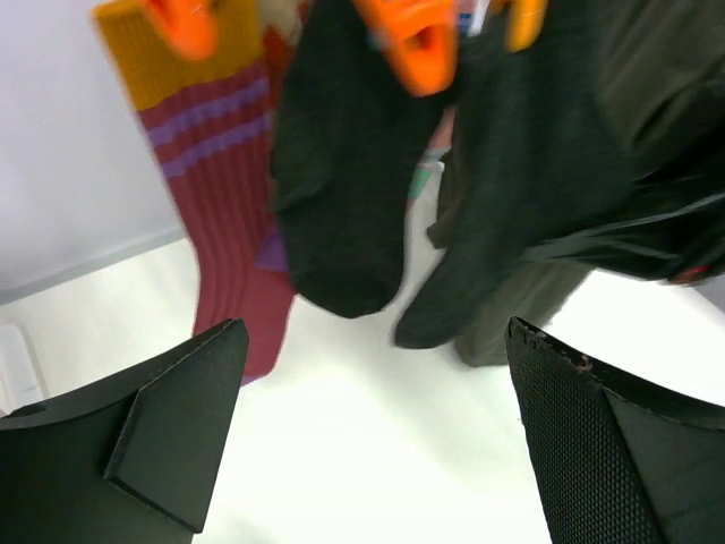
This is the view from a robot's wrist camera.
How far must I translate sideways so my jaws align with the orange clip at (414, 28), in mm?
Roughly 13 mm to the right.
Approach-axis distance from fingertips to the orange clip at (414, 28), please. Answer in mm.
67 mm from the fingertips.
